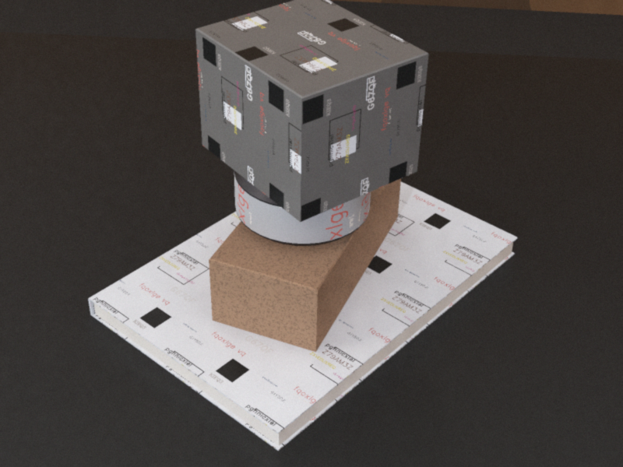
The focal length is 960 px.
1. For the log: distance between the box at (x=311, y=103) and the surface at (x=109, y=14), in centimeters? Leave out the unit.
229.2
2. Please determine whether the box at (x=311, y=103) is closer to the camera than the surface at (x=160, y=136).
yes
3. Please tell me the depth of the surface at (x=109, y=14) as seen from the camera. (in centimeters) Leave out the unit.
265.6
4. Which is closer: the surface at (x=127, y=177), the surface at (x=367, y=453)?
surface at (x=367, y=453)
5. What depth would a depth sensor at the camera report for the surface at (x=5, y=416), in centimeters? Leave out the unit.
55.3
